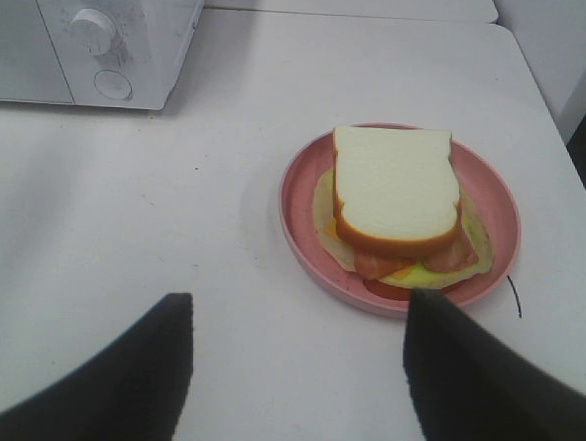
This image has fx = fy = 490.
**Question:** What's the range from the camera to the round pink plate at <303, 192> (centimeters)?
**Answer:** 44.7

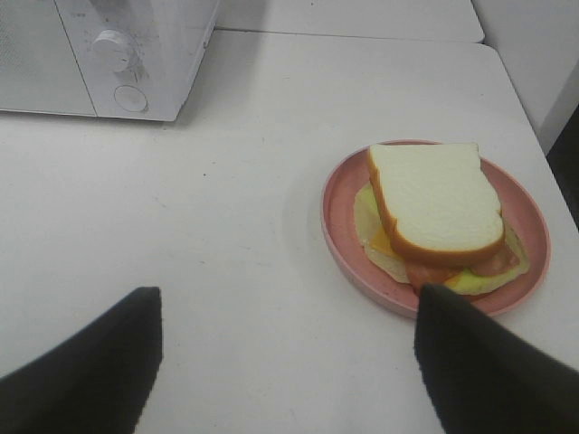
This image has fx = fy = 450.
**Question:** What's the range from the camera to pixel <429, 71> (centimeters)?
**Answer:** 63.8

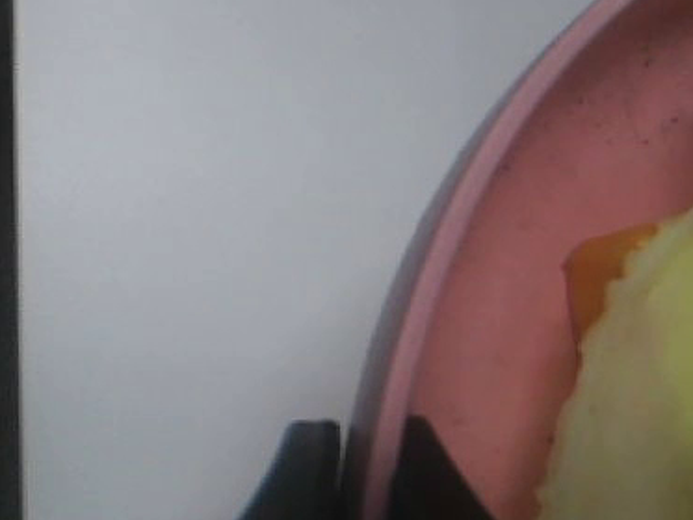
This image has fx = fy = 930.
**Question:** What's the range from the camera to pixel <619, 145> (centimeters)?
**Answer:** 14.6

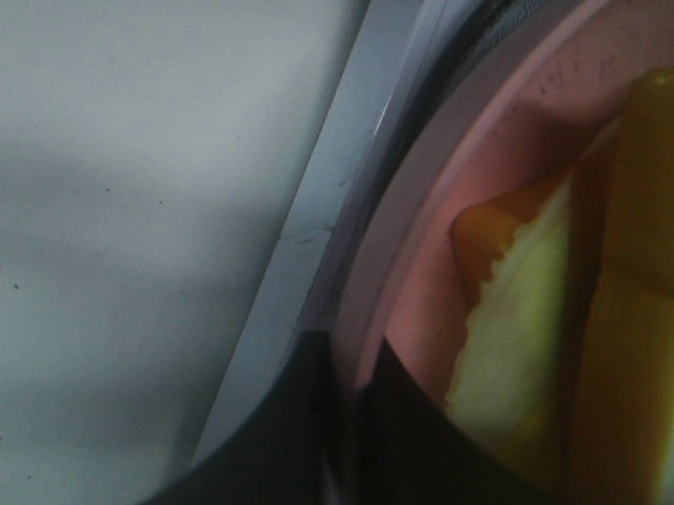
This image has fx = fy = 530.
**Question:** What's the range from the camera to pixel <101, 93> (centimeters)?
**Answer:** 16.1

